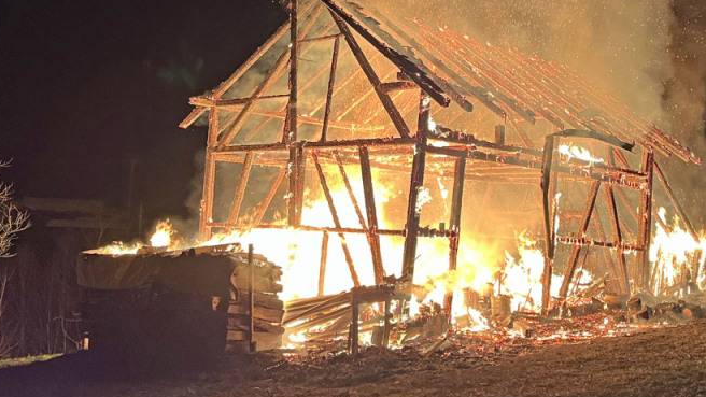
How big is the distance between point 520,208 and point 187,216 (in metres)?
18.6

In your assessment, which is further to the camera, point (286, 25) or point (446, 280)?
point (286, 25)

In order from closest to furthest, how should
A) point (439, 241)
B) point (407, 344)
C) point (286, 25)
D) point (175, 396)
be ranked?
point (175, 396)
point (407, 344)
point (286, 25)
point (439, 241)

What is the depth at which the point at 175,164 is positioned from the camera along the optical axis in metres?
43.6

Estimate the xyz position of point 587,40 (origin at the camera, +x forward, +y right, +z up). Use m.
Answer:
(22.11, 7.08, 4.78)

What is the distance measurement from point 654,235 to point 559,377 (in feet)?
37.1

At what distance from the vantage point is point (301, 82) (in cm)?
1530

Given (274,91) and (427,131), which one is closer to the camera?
(427,131)

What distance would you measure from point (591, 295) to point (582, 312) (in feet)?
7.60

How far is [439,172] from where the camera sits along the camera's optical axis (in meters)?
18.8

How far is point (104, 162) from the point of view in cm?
4139

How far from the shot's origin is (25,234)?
102ft

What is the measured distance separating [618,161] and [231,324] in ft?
32.8

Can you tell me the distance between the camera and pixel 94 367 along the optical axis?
1134 cm

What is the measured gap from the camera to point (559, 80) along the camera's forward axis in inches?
698

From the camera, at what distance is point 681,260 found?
729 inches

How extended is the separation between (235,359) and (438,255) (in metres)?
7.33

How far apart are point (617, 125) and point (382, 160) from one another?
537 cm

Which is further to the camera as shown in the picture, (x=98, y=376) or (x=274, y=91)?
(x=274, y=91)

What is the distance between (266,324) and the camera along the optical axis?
11421 millimetres

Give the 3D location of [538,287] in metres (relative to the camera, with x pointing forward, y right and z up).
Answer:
(16.56, 4.13, -1.99)

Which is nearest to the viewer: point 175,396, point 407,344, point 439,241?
point 175,396

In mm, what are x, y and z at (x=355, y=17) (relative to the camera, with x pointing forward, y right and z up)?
(13249, 51, 3207)
